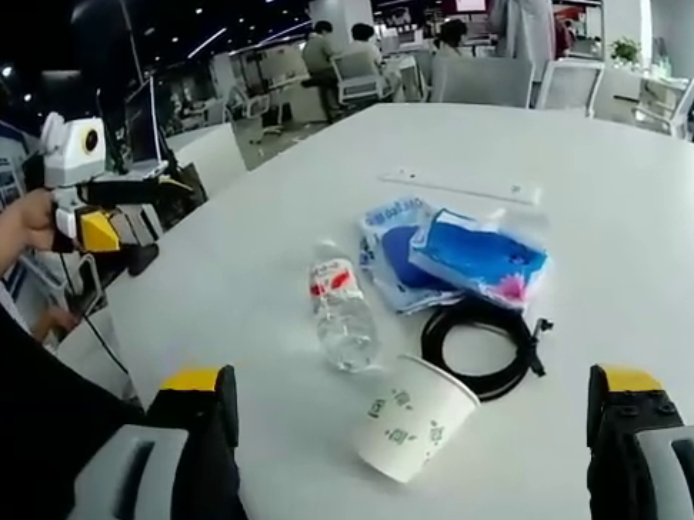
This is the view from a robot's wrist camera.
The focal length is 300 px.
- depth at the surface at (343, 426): 251 mm
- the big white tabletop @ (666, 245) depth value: 253 mm
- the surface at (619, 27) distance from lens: 1989 mm
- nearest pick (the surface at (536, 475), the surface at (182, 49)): the surface at (536, 475)
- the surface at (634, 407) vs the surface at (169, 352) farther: the surface at (169, 352)
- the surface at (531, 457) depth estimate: 174 mm
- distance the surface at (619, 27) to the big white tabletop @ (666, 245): 5084 mm
